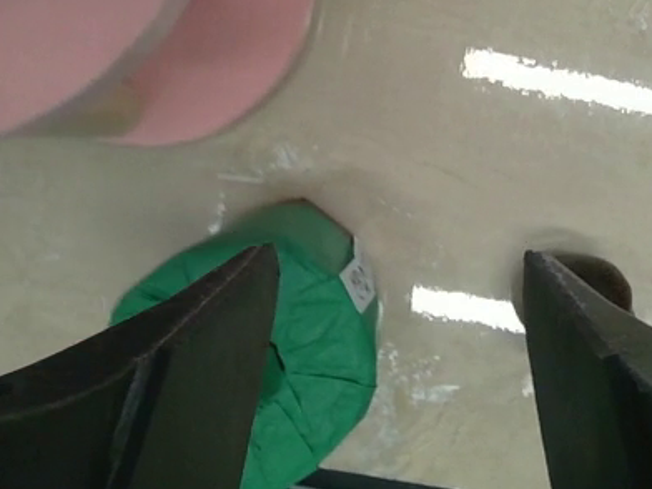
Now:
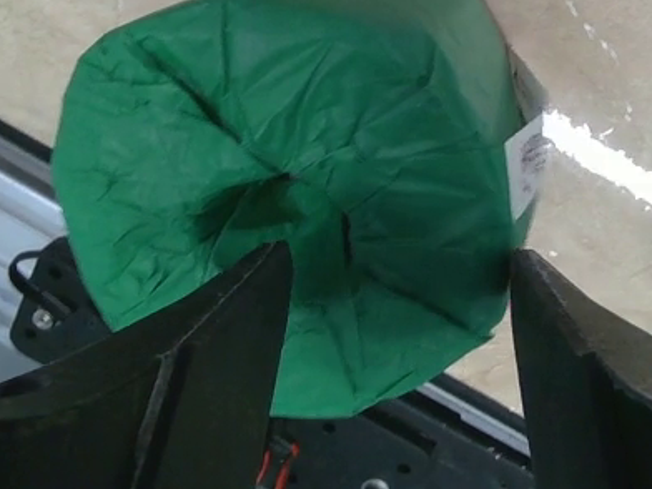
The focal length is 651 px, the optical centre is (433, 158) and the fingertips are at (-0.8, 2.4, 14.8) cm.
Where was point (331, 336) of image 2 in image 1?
[286, 416]
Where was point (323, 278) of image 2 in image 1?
[271, 384]
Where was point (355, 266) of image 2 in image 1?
[287, 370]
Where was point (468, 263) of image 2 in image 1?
[344, 343]
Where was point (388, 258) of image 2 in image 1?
[303, 358]
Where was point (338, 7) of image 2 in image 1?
[238, 239]
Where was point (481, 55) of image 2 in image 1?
[322, 241]
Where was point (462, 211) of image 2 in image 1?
[331, 317]
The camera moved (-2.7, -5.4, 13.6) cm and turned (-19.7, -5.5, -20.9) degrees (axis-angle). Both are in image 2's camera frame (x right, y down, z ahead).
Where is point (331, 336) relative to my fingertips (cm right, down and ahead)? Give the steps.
In image 1: (286, 416)
Lens distortion: small
Corrected for the turn = (286, 416) rotated by (19.7, 5.5, 20.9) degrees = (319, 130)
Shift in y = 130 - 336 = -206 px
Pixels from centre = 130 - 158 = -28 px
Depth = (focal length * move down - pixels from centre * move ahead) / shift = (651 * (-5.4) - (-28) * 13.6) / (-206) = (-3515.4 - (-380.8)) / (-206) = -3134.6 / (-206) = 15.2 cm
Right of the camera = (x - centre x) * depth / focal length = (331 - 433) * 15.2 / 651 = -2.4 cm
Down from the camera = (y - centre y) * depth / focal length = (336 - 158) * 15.2 / 651 = 4.2 cm
From the fingertips = (right, down, depth) - fingertips = (-2.4, 4.2, 15.2) - (-0.8, 2.4, 14.8) = (-1.6, 1.8, 0.4) cm
Would closing now pinch that exact spot? maybe
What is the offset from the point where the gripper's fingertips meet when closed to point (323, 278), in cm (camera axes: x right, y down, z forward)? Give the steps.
In image 1: (271, 384)
Lens distortion: small
Corrected for the turn = (271, 384) rotated by (19.7, 5.5, 20.9) degrees = (315, 98)
Shift in y = 98 - 278 = -180 px
Pixels from centre = 98 - 158 = -60 px
Depth = (focal length * move down - pixels from centre * move ahead) / shift = (651 * (-5.4) - (-60) * 13.6) / (-180) = (-3515.4 - (-816)) / (-180) = -2699.4 / (-180) = 15.0 cm
Right of the camera = (x - centre x) * depth / focal length = (323 - 433) * 15.0 / 651 = -2.5 cm
Down from the camera = (y - centre y) * depth / focal length = (278 - 158) * 15.0 / 651 = 2.8 cm
From the fingertips = (right, down, depth) - fingertips = (-2.5, 2.8, 15.0) - (-0.8, 2.4, 14.8) = (-1.7, 0.4, 0.2) cm
Would closing now pinch that exact spot? yes
